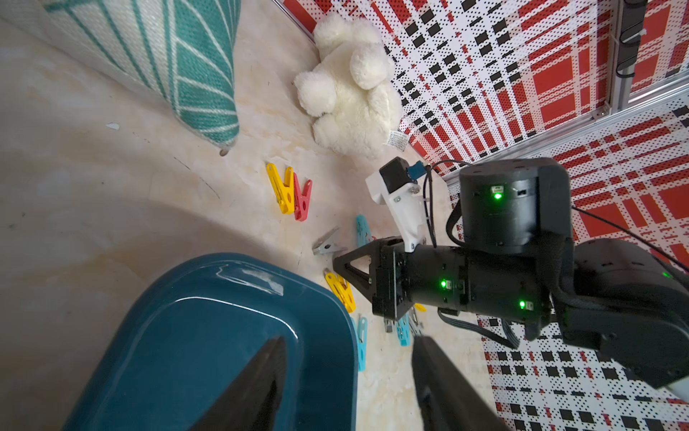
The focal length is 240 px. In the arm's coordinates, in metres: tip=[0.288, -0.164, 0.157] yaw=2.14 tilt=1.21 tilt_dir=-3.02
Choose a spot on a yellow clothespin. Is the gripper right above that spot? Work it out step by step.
Yellow clothespin: at (343, 288)
Spot straight below the gripper: (203, 357)
Gap right in the picture ≈ 0.146 m
Gap up in the picture ≈ 0.075 m
Picture right, in the arm's axes = (cos(yaw), sin(yaw)) = (cos(2.14), sin(2.14)) = (-0.539, 0.842)
Picture up, in the arm's axes = (-sin(yaw), cos(yaw)) = (-0.842, -0.539)
Move = gap right × picture right + gap up × picture up = 0.146 × (-0.539, 0.842) + 0.075 × (-0.842, -0.539) = (-0.142, 0.083) m
New position = tip + move = (0.288, -0.164) + (-0.142, 0.083) = (0.146, -0.081) m
Distance to move = √((-0.142)² + 0.083²) = 0.164 m
Lined up (within 0.02 m)? 0.164 ≥ 0.02, so no
